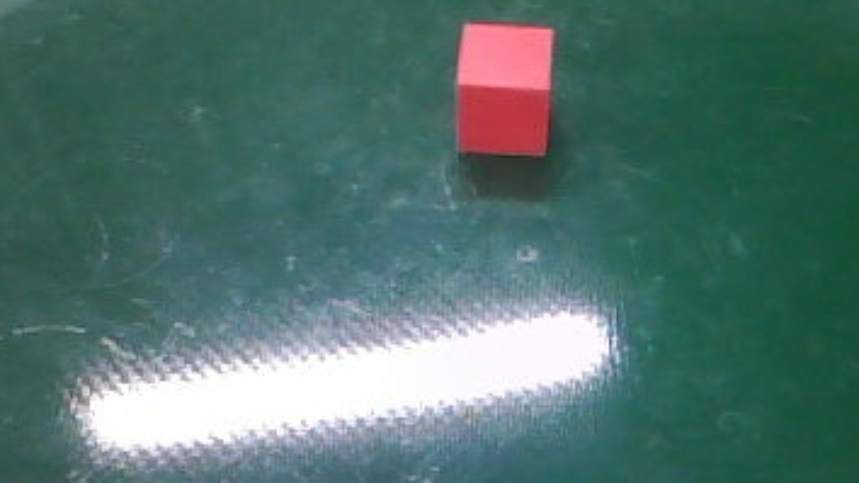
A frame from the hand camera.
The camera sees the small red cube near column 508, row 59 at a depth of 44.3 centimetres.
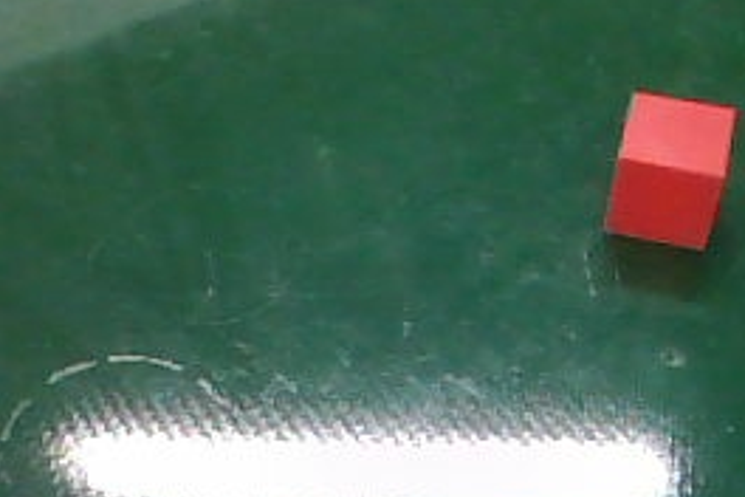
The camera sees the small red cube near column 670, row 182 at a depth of 44.9 centimetres.
